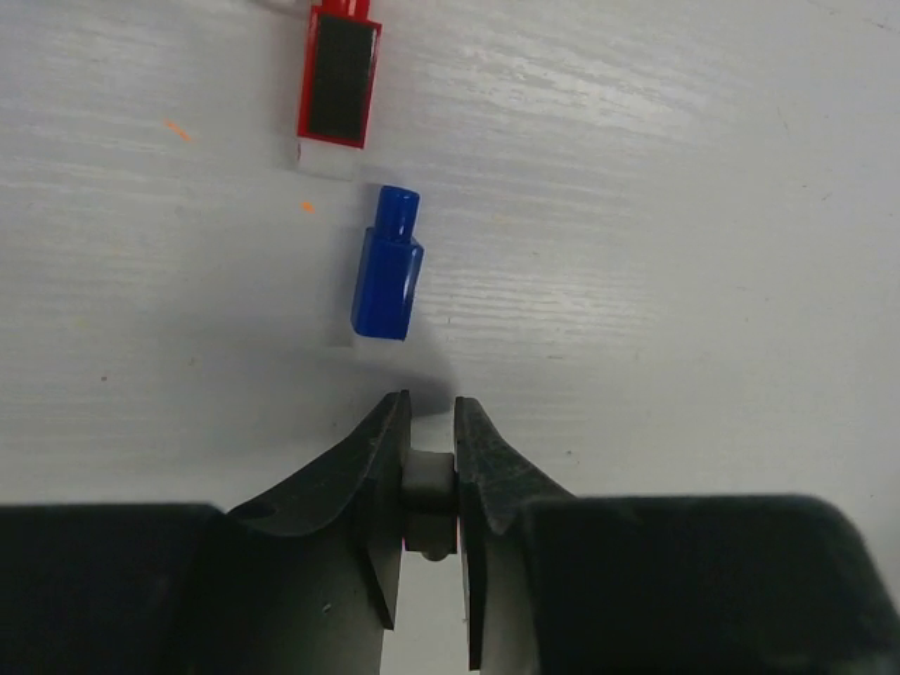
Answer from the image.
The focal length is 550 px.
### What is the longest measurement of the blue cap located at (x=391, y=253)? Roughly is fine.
Approximately 3 centimetres

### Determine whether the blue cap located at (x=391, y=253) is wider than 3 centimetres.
No

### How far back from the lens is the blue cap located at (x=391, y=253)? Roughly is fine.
Approximately 12 centimetres

